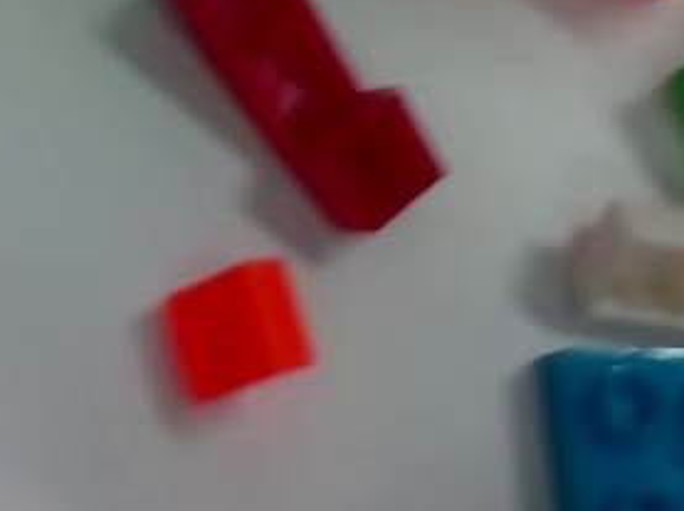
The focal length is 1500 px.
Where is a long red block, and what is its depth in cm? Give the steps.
Location: (351, 141)
Edge pixels: (252, 117), (336, 52)
Size in the image = sqrt((336 - 252)**2 + (117 - 52)**2) = 106 px
True size ~ 1.6 cm
Distance = focal length * true size / size in the image = 1500 * 1.6 / 106 = 22.6 cm
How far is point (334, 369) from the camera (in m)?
0.216
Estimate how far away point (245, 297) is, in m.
0.204
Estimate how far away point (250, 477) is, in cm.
20.8
